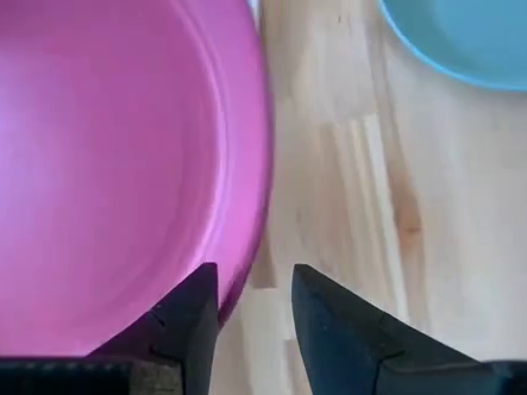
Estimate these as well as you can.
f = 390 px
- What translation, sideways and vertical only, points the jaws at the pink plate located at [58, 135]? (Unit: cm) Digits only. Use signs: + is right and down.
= [-7, -3]
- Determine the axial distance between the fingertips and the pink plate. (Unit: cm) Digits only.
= 5
